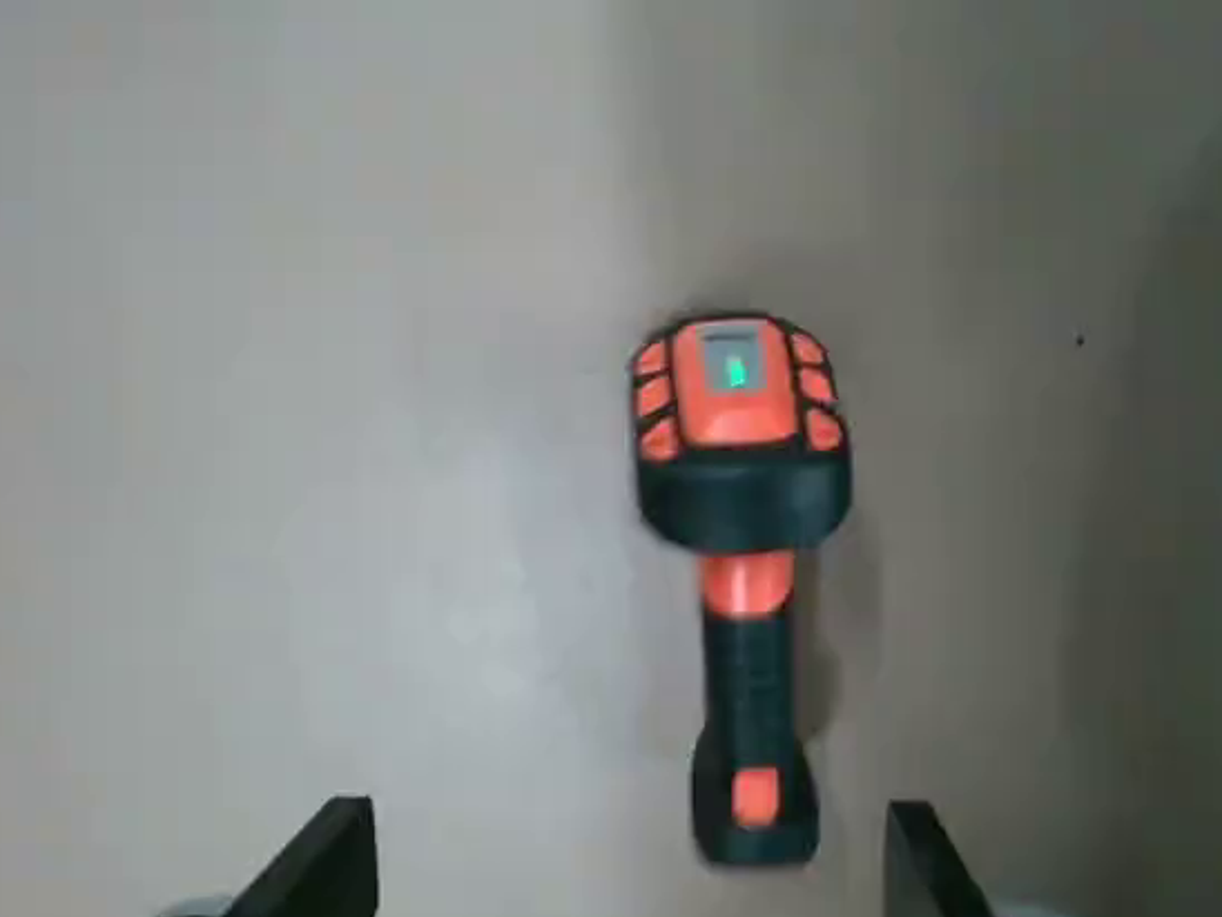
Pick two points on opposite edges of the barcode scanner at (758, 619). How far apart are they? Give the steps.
True size ≈ 19.6 cm
Edge pixels: (728, 315), (782, 862)
Apparent size = sqrt((782 - 728)^2 + (862 - 315)^2) = 550 px
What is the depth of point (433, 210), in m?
0.322
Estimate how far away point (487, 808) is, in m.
0.388
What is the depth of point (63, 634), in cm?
36.7
